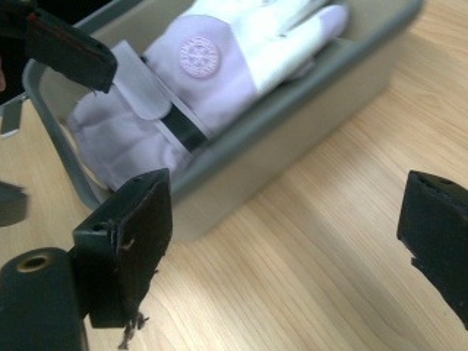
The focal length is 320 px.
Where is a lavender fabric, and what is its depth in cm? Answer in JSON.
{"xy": [237, 44], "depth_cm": 23.5}
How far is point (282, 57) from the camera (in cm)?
23.2
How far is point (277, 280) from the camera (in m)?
0.225
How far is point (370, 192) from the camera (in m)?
0.241
